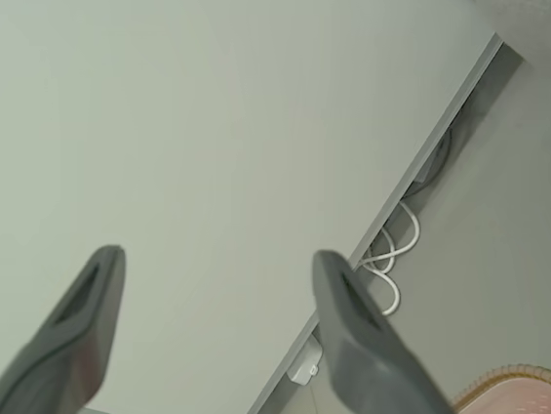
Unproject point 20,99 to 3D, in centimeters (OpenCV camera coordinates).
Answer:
(-35.3, -15.1, 63.3)

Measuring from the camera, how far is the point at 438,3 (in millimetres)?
697

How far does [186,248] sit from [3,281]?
0.314 metres

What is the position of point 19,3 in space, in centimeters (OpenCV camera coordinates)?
(-32.6, -26.0, 58.4)

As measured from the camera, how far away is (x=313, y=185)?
77.8 cm

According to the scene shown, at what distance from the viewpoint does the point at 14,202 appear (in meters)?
0.693

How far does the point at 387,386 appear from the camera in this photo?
0.247 ft

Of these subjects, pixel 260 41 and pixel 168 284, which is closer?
pixel 260 41

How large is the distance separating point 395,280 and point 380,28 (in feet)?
1.351

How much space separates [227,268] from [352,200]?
0.238 metres

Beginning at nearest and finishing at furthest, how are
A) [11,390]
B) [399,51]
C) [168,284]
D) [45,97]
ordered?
1. [11,390]
2. [45,97]
3. [399,51]
4. [168,284]

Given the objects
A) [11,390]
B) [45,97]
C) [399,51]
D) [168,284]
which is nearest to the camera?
[11,390]

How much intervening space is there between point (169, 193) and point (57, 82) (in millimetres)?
225

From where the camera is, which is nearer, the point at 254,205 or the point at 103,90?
the point at 103,90

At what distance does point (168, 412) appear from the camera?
3.082 ft

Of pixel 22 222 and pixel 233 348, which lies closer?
pixel 22 222

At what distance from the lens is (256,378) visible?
941 mm

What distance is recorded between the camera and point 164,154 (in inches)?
27.86

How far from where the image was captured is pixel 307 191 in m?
0.781

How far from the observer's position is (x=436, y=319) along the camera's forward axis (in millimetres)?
732

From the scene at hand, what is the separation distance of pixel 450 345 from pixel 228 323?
37.8cm

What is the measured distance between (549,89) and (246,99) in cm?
42.2

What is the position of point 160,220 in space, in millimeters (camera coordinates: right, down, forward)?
(-186, 21, 751)
